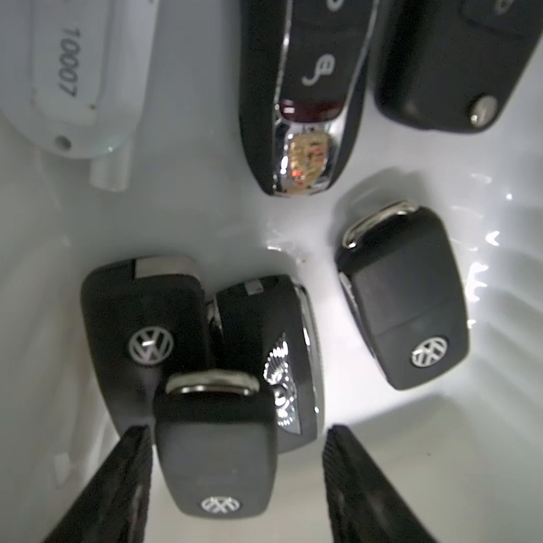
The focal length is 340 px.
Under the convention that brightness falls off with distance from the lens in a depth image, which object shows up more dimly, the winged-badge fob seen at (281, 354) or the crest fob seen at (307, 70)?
The winged-badge fob.
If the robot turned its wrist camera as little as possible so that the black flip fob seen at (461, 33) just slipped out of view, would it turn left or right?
Left.
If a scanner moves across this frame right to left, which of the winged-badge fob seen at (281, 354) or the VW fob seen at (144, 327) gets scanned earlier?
The winged-badge fob.
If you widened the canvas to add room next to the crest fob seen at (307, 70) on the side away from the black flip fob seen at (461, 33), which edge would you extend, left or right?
Left.
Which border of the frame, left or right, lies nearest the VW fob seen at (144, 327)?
Left.
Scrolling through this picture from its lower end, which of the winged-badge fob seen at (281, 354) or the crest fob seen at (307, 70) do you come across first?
The winged-badge fob.
